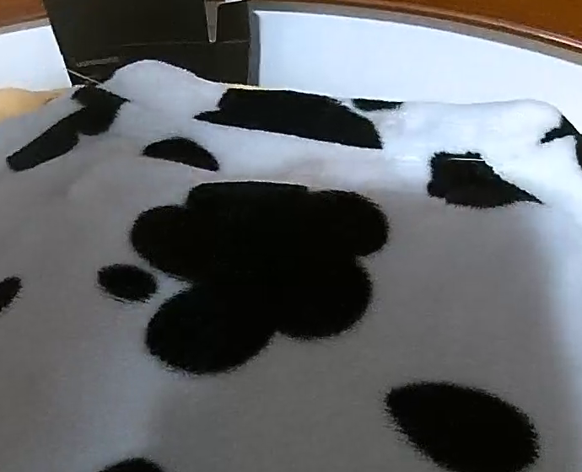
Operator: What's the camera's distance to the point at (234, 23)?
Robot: 26.5 centimeters
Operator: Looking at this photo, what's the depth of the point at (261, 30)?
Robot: 27.0 centimeters
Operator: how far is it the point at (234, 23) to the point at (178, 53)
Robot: 3.4 centimeters
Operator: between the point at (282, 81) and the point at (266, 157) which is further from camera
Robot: the point at (282, 81)
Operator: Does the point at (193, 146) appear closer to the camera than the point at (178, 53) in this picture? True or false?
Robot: true
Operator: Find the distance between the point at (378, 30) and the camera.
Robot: 25.0 centimeters
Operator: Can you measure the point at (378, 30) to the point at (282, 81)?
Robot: 6.3 centimeters
